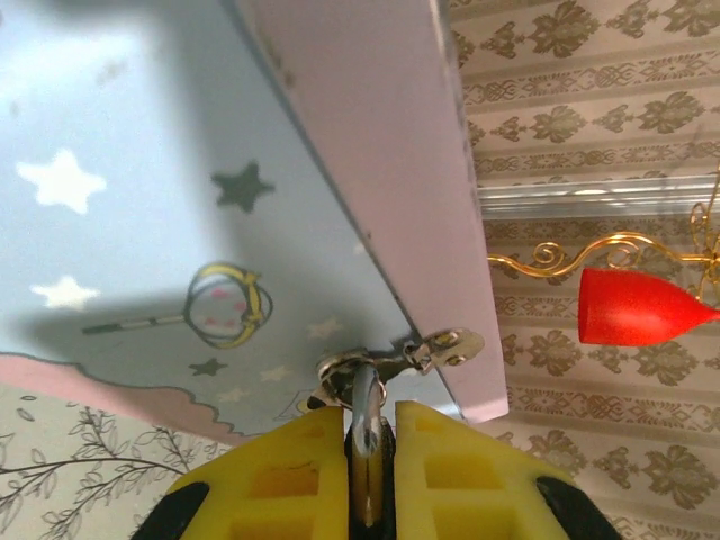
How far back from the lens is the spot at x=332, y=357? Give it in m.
0.085
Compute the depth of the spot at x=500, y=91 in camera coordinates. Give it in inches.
22.9
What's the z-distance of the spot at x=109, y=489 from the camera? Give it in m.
0.143
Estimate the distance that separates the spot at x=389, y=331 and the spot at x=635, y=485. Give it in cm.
59.1
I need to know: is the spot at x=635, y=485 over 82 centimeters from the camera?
Nope.
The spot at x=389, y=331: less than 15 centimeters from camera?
Yep.
